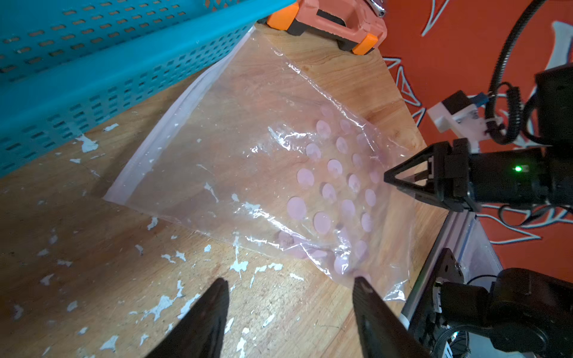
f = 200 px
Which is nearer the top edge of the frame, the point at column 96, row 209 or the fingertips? the point at column 96, row 209
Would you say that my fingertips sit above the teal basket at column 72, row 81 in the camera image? no
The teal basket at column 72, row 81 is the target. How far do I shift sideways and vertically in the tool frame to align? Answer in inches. left 3.5 in, up 3.2 in
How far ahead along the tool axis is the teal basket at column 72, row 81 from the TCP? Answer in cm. 2.6 cm
